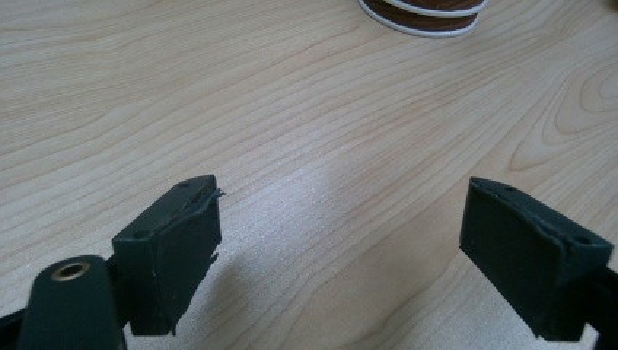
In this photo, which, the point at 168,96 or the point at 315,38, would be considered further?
the point at 315,38

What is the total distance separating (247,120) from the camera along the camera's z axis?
15.3 centimetres

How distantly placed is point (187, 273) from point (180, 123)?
0.309ft

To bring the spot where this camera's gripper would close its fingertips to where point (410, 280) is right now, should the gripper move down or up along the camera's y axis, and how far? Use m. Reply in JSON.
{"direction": "down", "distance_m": 0.031}

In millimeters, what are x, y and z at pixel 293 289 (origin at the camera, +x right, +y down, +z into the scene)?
(-5, 39, 109)

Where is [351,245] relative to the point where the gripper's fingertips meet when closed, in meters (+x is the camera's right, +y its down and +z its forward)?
(0.007, 0.019, 0.007)

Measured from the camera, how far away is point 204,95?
0.526ft

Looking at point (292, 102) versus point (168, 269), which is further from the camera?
point (292, 102)

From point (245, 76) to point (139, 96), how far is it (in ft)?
0.18

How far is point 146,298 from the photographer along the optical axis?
0.209 ft

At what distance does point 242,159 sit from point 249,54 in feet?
0.25

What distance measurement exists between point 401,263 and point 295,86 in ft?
0.34

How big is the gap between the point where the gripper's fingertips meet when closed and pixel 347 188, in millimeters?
22

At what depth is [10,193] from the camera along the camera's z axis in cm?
12.1

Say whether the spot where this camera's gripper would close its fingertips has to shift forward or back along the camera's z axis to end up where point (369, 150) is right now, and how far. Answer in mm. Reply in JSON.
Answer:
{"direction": "forward", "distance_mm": 34}

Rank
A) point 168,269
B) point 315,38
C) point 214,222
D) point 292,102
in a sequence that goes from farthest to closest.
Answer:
point 315,38 > point 292,102 > point 214,222 > point 168,269

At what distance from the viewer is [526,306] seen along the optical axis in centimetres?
6.9

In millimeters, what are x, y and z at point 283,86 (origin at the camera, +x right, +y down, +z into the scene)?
(-14, -47, 169)

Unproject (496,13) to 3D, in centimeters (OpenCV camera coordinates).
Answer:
(14.1, -12.2, 23.6)

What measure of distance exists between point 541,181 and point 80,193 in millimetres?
198

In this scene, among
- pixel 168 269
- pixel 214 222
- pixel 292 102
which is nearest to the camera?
pixel 168 269

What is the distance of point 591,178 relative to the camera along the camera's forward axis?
148mm

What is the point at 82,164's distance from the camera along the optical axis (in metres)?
0.13

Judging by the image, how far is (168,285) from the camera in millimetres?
66

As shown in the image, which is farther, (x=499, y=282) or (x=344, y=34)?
(x=344, y=34)

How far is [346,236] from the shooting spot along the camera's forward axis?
4.80 inches

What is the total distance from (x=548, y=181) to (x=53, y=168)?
0.22 meters
